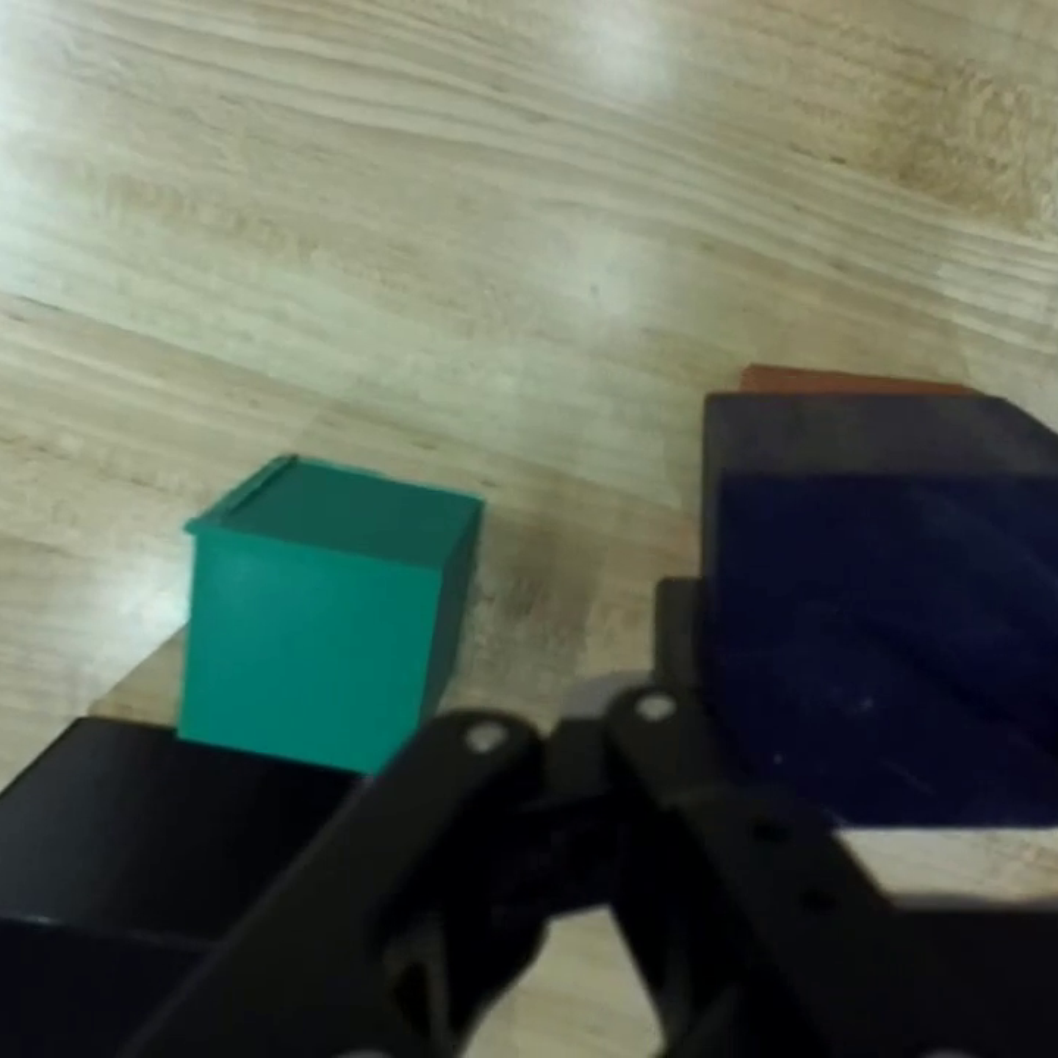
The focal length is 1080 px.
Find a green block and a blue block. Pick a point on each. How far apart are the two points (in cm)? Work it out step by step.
Green block: pixel (335, 548), depth ≈ 19.2 cm
Blue block: pixel (910, 516), depth ≈ 13.3 cm
Difference in the image plane ≈ 9.0 cm
Depth difference = 19.2 - 13.3 = 5.9 cm
Distance = sqrt(difference in the image plane^2 + depth difference^2) = sqrt(9.0^2 + 5.9^2) = 10.8 cm
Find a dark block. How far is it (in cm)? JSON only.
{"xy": [55, 920], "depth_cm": 18.9}
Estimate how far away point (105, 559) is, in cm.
23.9
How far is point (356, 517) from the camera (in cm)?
20.8
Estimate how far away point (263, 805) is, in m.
0.229
